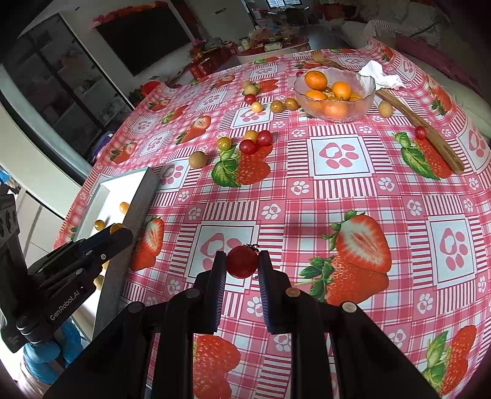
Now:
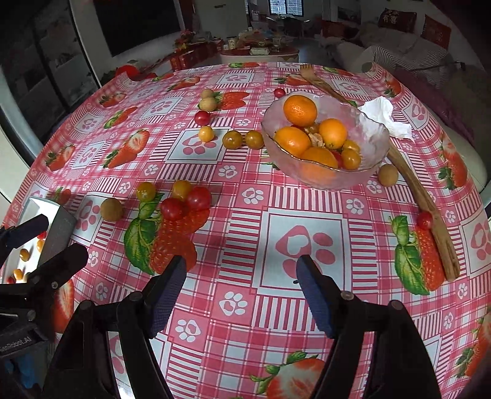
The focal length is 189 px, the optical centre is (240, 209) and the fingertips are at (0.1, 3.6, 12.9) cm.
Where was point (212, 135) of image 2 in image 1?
[261, 108]
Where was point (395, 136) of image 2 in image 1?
[390, 87]
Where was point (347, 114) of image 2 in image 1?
[348, 77]
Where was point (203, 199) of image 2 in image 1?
[267, 137]
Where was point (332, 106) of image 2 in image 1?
[337, 74]
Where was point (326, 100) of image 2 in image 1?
[332, 70]
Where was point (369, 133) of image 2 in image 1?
[365, 85]
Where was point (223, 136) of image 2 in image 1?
[269, 106]
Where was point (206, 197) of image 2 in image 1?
[269, 136]
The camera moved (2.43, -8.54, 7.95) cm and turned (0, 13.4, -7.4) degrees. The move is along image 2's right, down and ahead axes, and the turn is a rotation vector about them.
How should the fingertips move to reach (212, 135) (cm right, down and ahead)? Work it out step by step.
Same point in image 1: (261, 108)
Lens distortion: too large to triangulate
Depth ≈ 21.4 cm
Right of the camera ≈ -3.4 cm
Down from the camera ≈ -9.0 cm
From the fingertips = (right, down, depth) - fingertips = (-3.4, -9.0, 21.4) - (0.1, 3.6, 12.9) = (-3.5, -12.6, 8.5) cm
Between the fingers? no
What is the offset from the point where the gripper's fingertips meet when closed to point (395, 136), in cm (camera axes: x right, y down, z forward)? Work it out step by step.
Same point in image 1: (390, 87)
Lens distortion: too large to triangulate
Depth ≈ 18.6 cm
Right of the camera ≈ 22.2 cm
Down from the camera ≈ -10.5 cm
From the fingertips = (right, down, depth) - fingertips = (22.2, -10.5, 18.6) - (0.1, 3.6, 12.9) = (22.1, -14.1, 5.7) cm
Between the fingers? no
